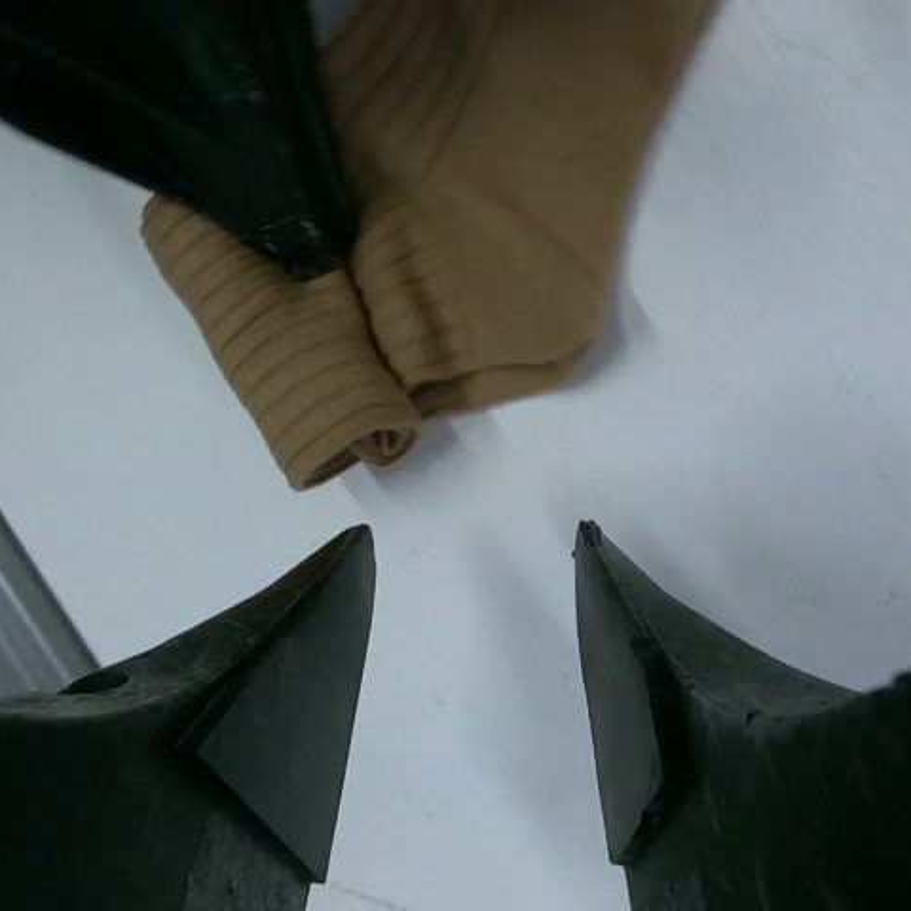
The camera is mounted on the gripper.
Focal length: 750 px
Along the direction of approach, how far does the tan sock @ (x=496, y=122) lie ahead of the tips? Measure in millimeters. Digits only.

89

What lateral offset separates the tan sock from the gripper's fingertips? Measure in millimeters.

4 right

